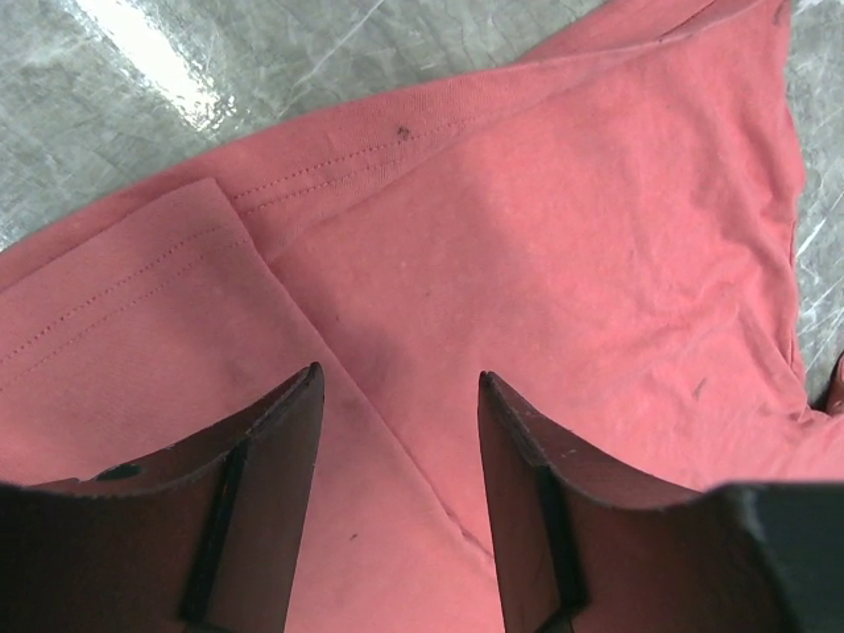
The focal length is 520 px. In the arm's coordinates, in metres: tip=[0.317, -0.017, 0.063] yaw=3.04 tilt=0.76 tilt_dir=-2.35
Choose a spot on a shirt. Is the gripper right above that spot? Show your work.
Shirt: pixel (554, 224)
Where the gripper would land: (333, 329)
Offset right in the picture ≈ 0.103 m
Offset up in the picture ≈ 0.033 m
Picture right, in the arm's axes = (cos(yaw), sin(yaw)) = (cos(3.04), sin(3.04)) = (-0.995, 0.101)
Picture up, in the arm's axes = (-sin(yaw), cos(yaw)) = (-0.101, -0.995)
Move = offset right × picture right + offset up × picture up = 0.103 × (-0.995, 0.101) + 0.033 × (-0.101, -0.995) = (-0.106, -0.022) m
Target = tip + move = (0.317, -0.017) + (-0.106, -0.022) = (0.211, -0.039) m
Distance to move = √((-0.106)² + (-0.022)²) = 0.108 m
Lined up (within 0.02 m)? 0.108 ≥ 0.02, so no
